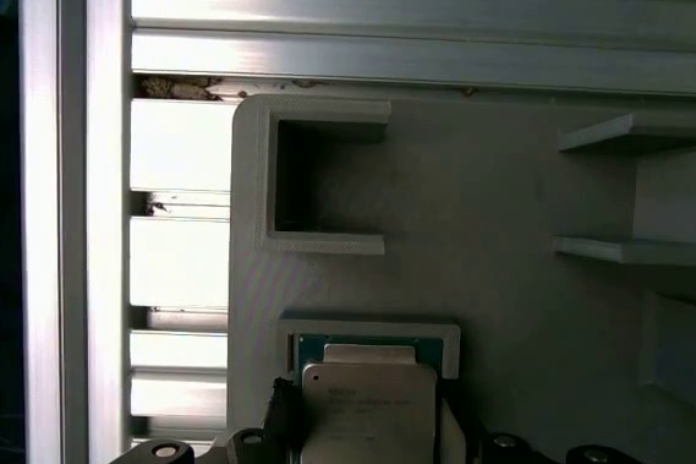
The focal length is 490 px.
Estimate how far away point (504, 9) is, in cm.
16.3
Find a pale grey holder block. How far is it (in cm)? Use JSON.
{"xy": [291, 126], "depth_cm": 13.4}
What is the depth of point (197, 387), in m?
0.173
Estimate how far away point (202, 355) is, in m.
0.172
